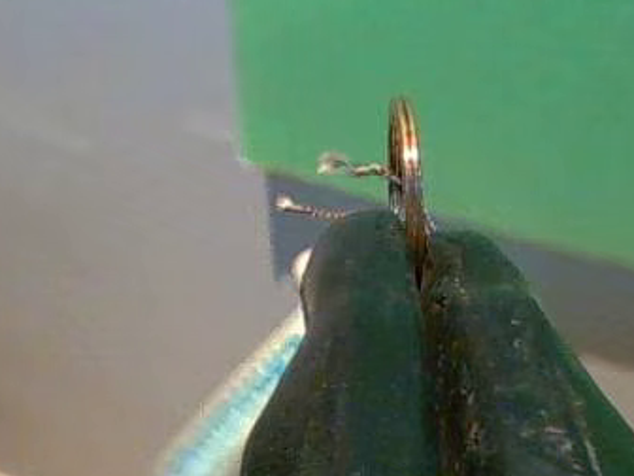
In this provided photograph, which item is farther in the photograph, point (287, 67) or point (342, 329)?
point (287, 67)

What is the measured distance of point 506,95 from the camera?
11.30 inches

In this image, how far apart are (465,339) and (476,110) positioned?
24.0cm

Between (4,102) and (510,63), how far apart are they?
315 mm

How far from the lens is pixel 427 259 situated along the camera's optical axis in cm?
8.6

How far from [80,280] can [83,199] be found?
3.47 inches

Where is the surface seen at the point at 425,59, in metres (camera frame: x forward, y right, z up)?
(0.293, 0.043, 0.070)

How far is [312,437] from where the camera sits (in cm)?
6.1

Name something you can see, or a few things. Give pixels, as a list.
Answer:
- metal key ring (402, 155)
- pale blue-green tag (223, 429)

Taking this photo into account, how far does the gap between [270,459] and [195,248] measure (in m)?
0.397

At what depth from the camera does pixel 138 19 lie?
36.0 cm

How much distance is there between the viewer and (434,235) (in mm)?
90

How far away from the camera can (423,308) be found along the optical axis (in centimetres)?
7.8

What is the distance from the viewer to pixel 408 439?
0.199 feet

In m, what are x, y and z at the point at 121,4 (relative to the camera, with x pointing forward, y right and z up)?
(0.360, -0.093, 0.111)

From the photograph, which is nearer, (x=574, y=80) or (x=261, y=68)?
(x=574, y=80)

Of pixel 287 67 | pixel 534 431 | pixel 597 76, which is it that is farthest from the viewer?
pixel 287 67

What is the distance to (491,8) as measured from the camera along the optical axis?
0.269 meters
